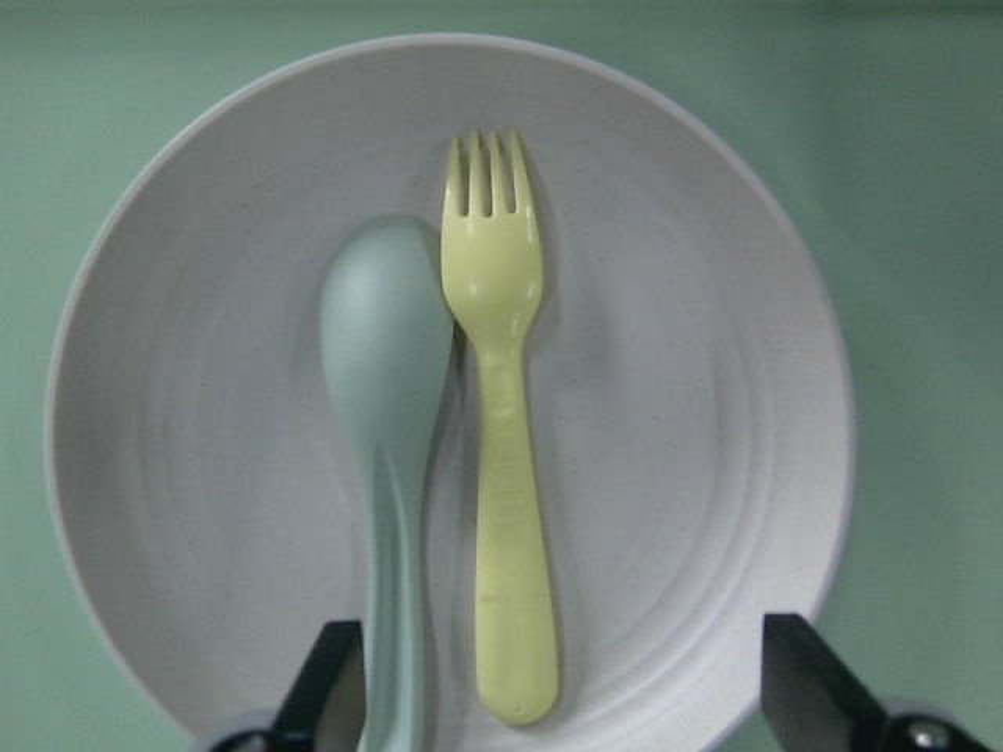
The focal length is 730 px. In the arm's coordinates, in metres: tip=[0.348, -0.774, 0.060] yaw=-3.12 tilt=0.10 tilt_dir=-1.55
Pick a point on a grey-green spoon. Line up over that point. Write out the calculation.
Grey-green spoon: pixel (384, 314)
Going straight down, the gripper lands at: (549, 585)
Error right in the image ≈ -0.042 m
Error up in the image ≈ 0.076 m
Image right, in the arm's axes = (cos(yaw), sin(yaw)) = (cos(-3.12), sin(-3.12)) = (-1.000, -0.022)
Image up, in the arm's axes = (-sin(yaw), cos(yaw)) = (0.022, -1.000)
Move = error right × image right + error up × image up = -0.042 × (-1.000, -0.022) + 0.076 × (0.022, -1.000) = (0.044, -0.075) m
Goal = tip + move = (0.348, -0.774) + (0.044, -0.075) = (0.392, -0.849) m
Distance to move = √(0.044² + (-0.075)²) = 0.087 m
Lined up to begin with (within 0.02 m)? 0.087 ≥ 0.02, so no
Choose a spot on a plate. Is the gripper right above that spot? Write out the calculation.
Plate: pixel (687, 383)
Going straight down, the gripper lands at: (549, 585)
Error right in the image ≈ 0.039 m
Error up in the image ≈ 0.056 m
Image right, in the arm's axes = (cos(yaw), sin(yaw)) = (cos(-3.12), sin(-3.12)) = (-1.000, -0.022)
Image up, in the arm's axes = (-sin(yaw), cos(yaw)) = (0.022, -1.000)
Move = error right × image right + error up × image up = 0.039 × (-1.000, -0.022) + 0.056 × (0.022, -1.000) = (-0.038, -0.057) m
Goal = tip + move = (0.348, -0.774) + (-0.038, -0.057) = (0.310, -0.831) m
Distance to move = √((-0.038)² + (-0.057)²) = 0.069 m
Lined up (within 0.02 m)? 0.069 ≥ 0.02, so no
